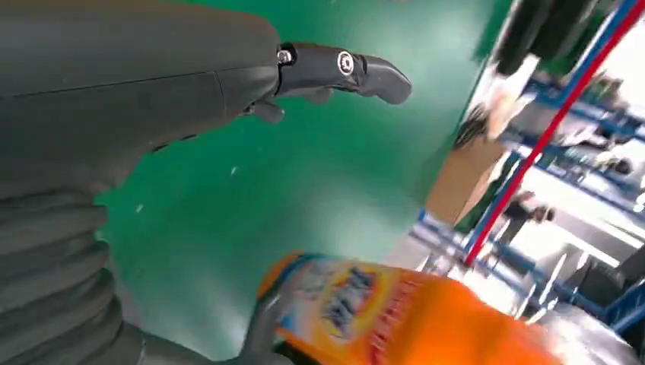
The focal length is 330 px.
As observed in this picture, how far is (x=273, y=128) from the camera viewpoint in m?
0.352

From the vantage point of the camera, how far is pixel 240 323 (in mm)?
531

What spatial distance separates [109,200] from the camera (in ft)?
0.852
